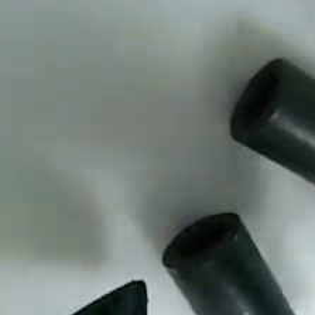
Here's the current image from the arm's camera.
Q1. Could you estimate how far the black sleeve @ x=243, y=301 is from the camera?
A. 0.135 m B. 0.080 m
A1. A.

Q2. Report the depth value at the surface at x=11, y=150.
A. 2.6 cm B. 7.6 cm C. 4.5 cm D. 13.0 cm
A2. D.

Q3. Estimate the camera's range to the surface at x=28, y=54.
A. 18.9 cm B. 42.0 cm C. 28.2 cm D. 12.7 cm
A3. D.

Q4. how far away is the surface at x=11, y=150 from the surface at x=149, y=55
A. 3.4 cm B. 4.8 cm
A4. A.

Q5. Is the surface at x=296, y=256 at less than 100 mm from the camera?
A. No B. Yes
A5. A.

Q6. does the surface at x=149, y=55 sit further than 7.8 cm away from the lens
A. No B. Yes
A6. B.

